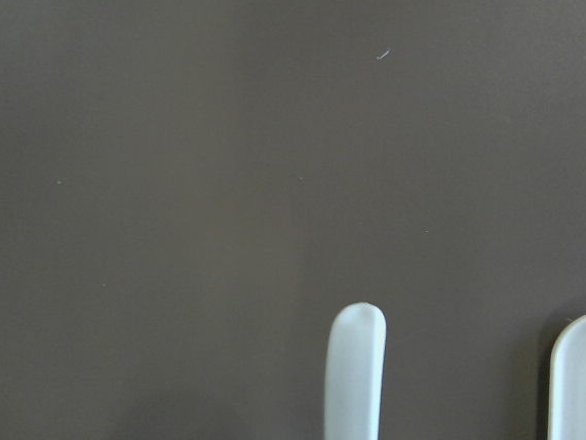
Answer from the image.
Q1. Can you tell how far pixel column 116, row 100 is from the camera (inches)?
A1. Estimated at 15.3 in.

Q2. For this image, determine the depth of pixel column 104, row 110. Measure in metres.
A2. Maybe 0.391 m.

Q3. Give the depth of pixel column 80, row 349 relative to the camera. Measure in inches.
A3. 14.9 in from the camera.

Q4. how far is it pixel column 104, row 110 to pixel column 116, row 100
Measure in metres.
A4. My estimate is 0.014 m.

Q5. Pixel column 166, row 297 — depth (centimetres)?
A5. Pixel column 166, row 297 sits about 35.9 cm away.

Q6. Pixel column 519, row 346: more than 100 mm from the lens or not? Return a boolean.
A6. true

